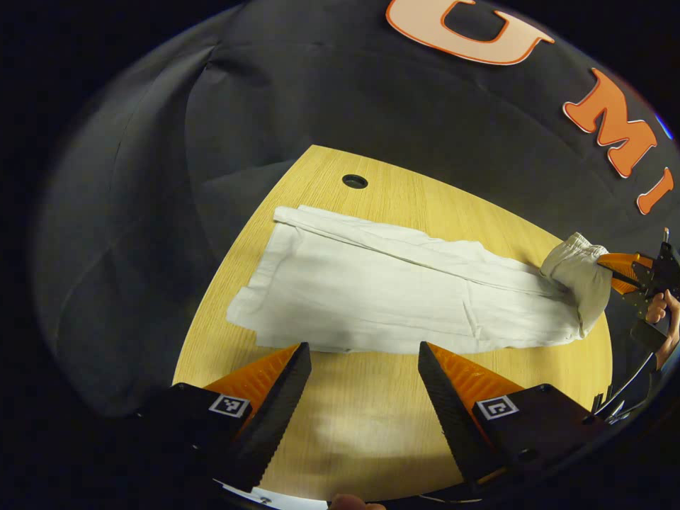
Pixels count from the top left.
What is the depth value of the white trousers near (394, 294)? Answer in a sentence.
The depth is 29.4 centimetres.
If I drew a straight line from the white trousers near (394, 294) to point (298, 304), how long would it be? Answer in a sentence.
My estimate is 12.8 centimetres.
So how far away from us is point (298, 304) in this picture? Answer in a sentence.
Point (298, 304) sits about 25.7 centimetres away.
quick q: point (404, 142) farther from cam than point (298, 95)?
yes
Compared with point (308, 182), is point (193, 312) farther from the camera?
yes
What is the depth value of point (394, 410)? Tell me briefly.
18.9 centimetres.
